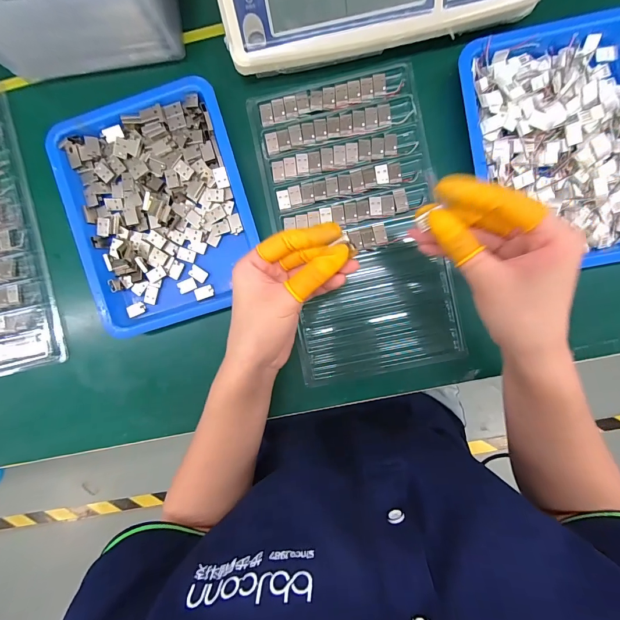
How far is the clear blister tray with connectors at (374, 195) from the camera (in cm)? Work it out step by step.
Edges: (326, 77), (388, 373)
Actual size ≈ 29.9 cm
Size in the image = √((388 − 326)² + (373 − 77)²) = 302 px
Focal length ≈ 330 px
Depth = focal length × actual size / size in the image = 330 × 29.9 / 302 = 32.7 cm
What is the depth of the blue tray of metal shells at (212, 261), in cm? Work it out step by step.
Edges: (125, 98), (194, 318)
Actual size ≈ 22.8 cm
Size in the image = √((194 − 125)² + (318 − 98)²) = 231 px
Depth = focal length × actual size / size in the image = 330 × 22.8 / 231 = 32.6 cm
